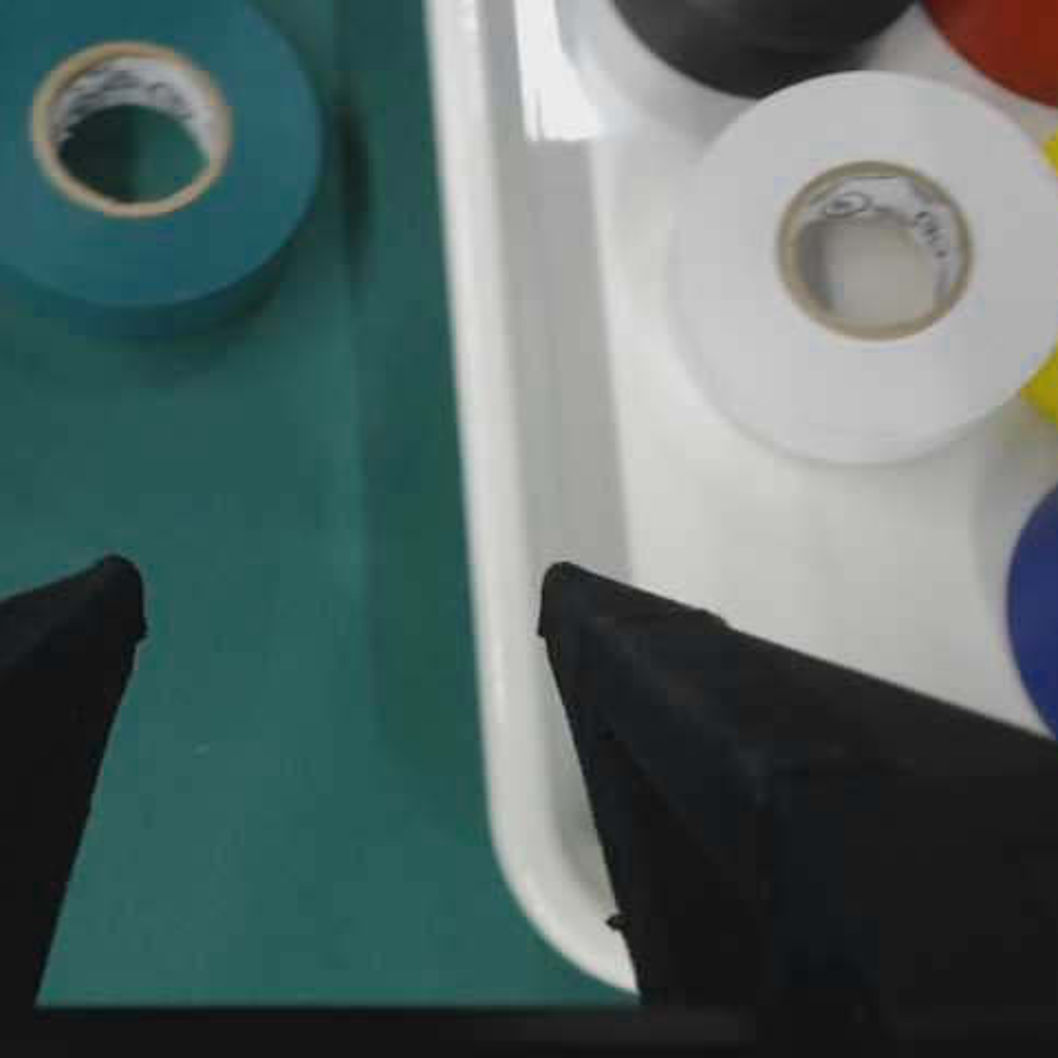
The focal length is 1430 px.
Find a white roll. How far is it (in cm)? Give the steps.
Pixel: (843, 155)
Edge pixels: (877, 73), (877, 461)
Span in the image = 461 - 73 = 388 px
Real span ≈ 7.5 cm
Depth = focal length · real span / span in the image = 1430 · 7.5 / 388 = 27.6 cm
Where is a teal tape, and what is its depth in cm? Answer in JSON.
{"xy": [181, 270], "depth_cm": 26.8}
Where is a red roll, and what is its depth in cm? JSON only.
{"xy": [1030, 45], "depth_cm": 30.8}
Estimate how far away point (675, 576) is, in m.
0.287
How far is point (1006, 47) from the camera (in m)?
0.312
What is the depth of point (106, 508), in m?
0.274
